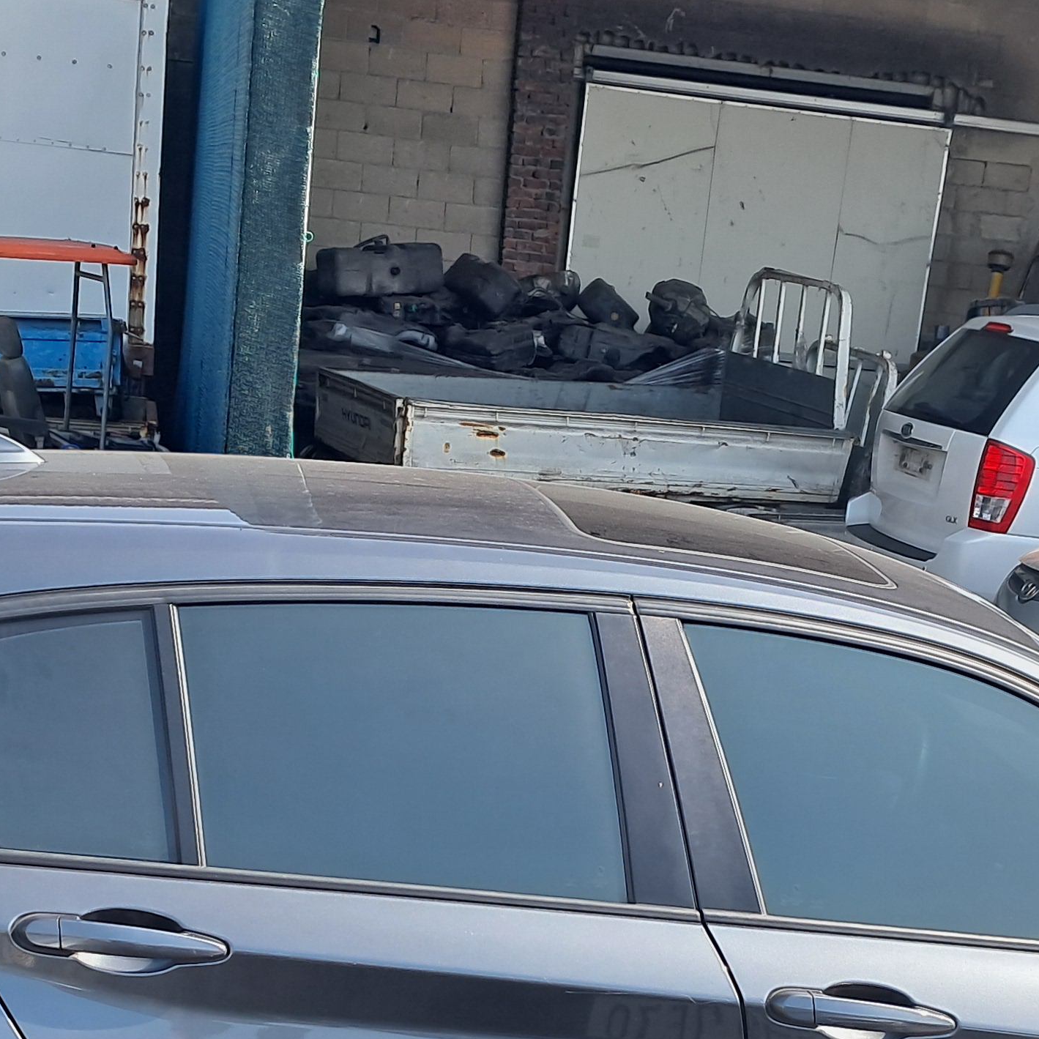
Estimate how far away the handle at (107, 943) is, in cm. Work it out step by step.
Edge pixels: (11, 929), (227, 959)
Real span ≈ 25.4 cm
Apparent span = √((227 − 11)² + (959 − 929)²) = 218 px
Focal length ≈ 2330 px
Depth = focal length × real span ÷ apparent span = 2330 × 25.4 ÷ 218 = 271.5 cm
